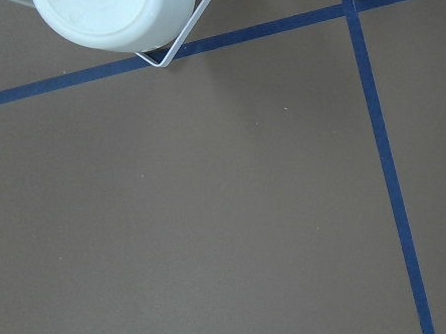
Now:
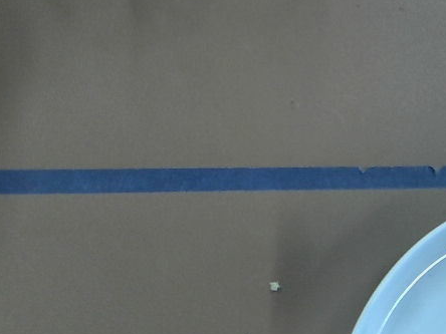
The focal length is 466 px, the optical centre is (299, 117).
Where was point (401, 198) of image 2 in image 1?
out of view
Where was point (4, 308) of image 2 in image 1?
out of view
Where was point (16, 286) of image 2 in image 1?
out of view
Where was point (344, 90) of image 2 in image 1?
out of view
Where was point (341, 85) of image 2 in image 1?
out of view
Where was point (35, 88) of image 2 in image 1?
out of view
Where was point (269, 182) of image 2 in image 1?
out of view
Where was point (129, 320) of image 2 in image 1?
out of view
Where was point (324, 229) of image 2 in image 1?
out of view
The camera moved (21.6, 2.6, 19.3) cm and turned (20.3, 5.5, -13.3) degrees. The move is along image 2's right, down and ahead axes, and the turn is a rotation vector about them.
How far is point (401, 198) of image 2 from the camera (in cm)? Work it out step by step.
Same point in image 1: out of view, so can't triangulate
Estimated depth ~ 20.1 cm
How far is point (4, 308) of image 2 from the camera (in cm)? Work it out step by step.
Same point in image 1: out of view, so can't triangulate
Estimated depth ~ 17.5 cm
